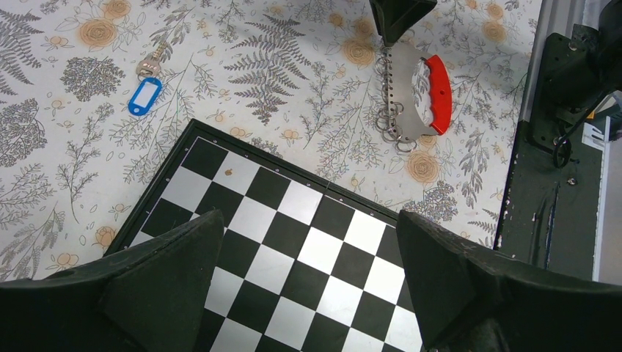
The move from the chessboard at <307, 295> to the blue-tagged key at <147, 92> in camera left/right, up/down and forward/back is 179 mm left, 205 mm up and 54 mm forward.
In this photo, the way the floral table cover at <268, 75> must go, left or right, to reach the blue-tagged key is left.
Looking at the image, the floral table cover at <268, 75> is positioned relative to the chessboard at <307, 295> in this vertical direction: up.
